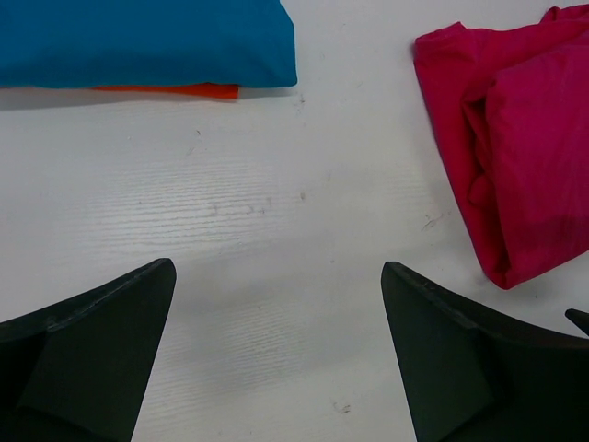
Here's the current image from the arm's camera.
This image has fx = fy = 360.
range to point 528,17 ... 15.3 in
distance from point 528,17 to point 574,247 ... 9.9 in
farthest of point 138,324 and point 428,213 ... point 428,213
